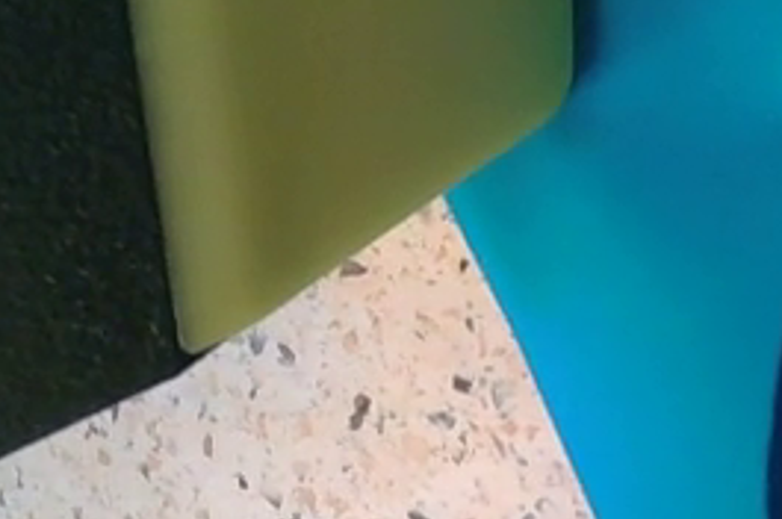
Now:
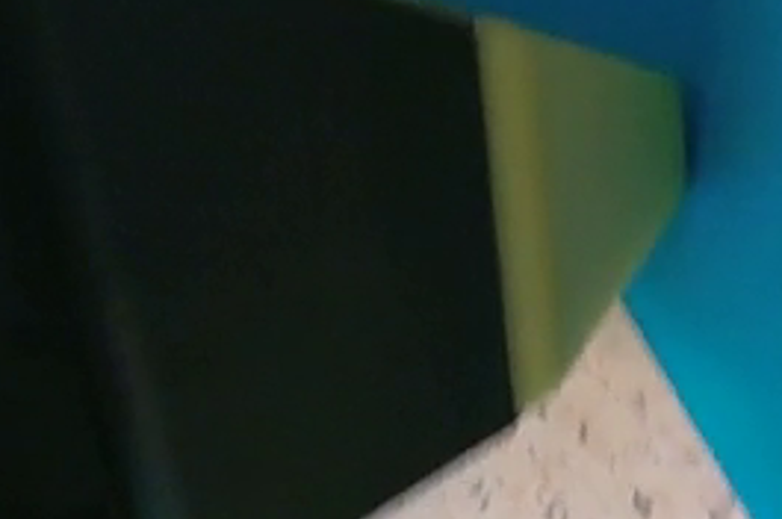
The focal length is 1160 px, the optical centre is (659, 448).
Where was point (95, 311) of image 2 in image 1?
out of view
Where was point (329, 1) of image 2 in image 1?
moved
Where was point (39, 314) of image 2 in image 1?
out of view
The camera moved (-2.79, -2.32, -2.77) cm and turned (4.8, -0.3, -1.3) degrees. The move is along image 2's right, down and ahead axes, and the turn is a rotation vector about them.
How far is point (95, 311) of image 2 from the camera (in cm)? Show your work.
Same point in image 1: out of view, so can't triangulate
Estimated depth ≈ 8.6 cm
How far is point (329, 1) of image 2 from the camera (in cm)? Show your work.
Same point in image 1: it moved, so can't triangulate
Estimated depth ≈ 8.5 cm
